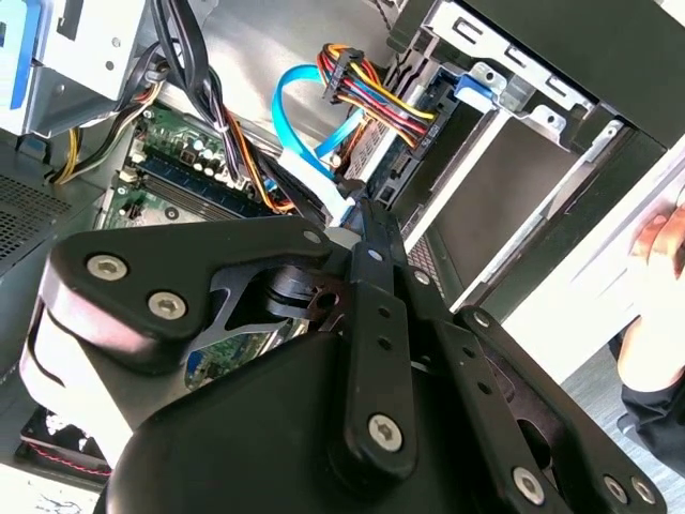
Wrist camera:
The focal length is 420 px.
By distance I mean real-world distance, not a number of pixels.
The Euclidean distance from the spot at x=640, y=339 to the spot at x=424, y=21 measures 48.0 cm.
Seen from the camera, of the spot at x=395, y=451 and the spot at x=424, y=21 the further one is the spot at x=424, y=21.
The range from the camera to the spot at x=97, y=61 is 17.4 cm.
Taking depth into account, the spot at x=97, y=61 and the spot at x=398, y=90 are 14.9 cm apart.
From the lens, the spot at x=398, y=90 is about 23.9 cm away.
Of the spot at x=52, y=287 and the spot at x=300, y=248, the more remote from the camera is the spot at x=300, y=248.
